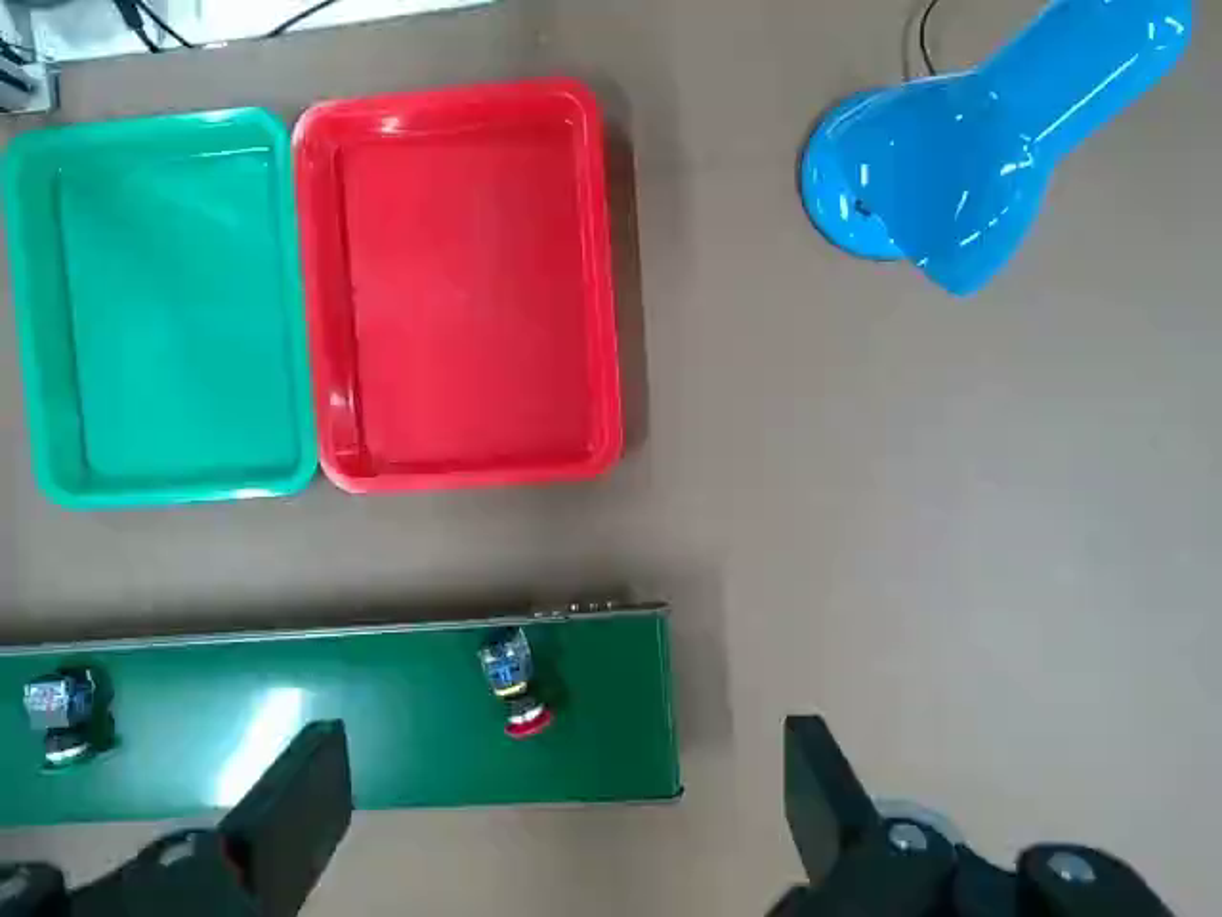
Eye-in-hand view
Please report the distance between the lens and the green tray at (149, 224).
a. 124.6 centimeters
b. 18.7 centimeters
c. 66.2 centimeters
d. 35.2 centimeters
c. 66.2 centimeters
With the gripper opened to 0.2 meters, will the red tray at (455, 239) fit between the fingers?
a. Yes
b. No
b. No
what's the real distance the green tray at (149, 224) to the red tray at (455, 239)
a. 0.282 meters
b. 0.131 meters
a. 0.282 meters
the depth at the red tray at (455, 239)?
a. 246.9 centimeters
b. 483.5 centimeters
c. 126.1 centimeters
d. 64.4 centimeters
d. 64.4 centimeters
